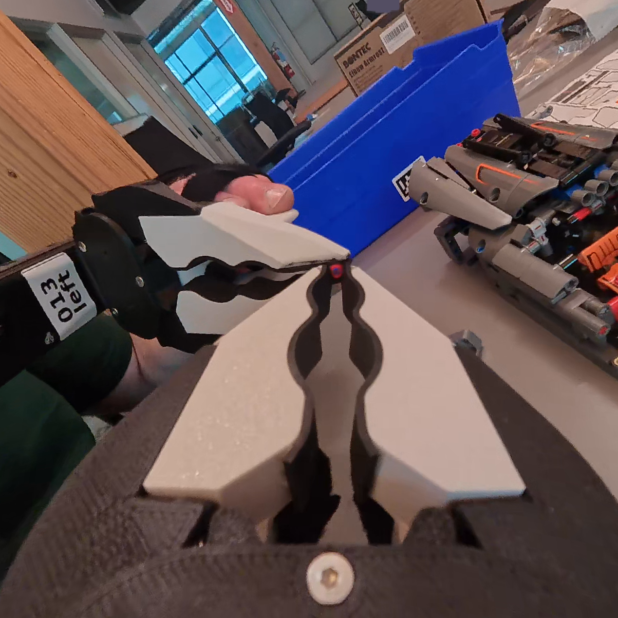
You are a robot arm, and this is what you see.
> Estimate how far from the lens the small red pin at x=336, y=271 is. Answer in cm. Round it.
Depth: 14 cm.
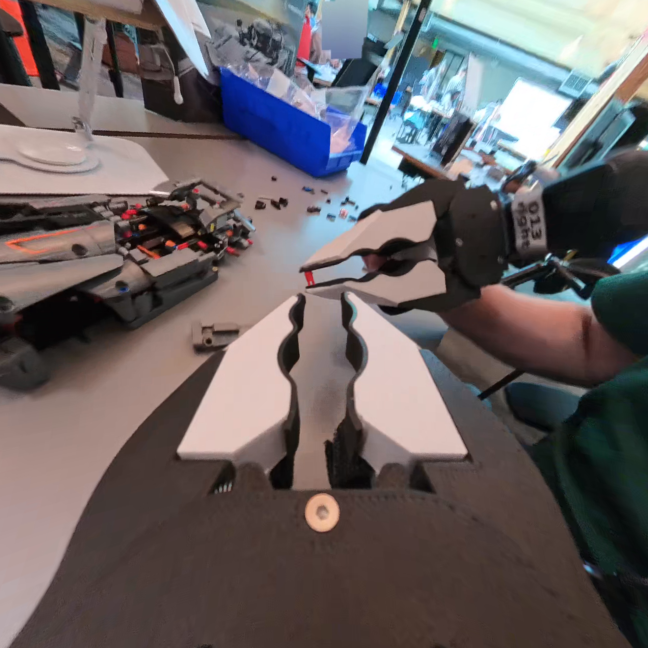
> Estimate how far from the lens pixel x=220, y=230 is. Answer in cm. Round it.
Depth: 31 cm.
